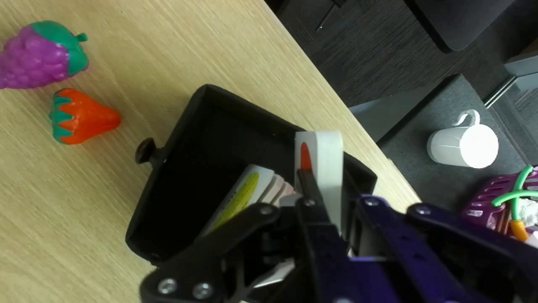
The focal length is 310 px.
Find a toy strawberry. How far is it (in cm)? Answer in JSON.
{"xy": [86, 118], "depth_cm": 24.6}
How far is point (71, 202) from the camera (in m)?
0.28
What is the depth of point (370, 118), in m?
0.80
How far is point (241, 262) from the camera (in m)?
0.10
